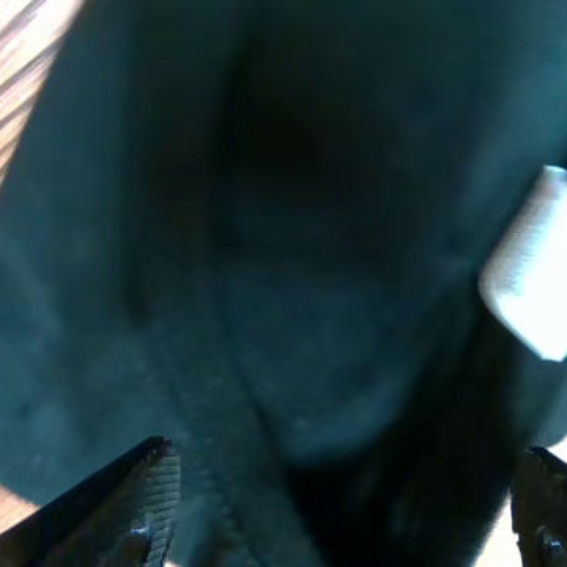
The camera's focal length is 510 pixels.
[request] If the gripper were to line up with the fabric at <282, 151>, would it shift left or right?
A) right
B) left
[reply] B) left
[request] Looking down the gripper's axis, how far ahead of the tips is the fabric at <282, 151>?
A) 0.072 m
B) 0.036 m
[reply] A) 0.072 m
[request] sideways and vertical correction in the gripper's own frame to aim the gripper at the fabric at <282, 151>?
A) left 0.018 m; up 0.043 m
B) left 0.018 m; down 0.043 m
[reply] A) left 0.018 m; up 0.043 m
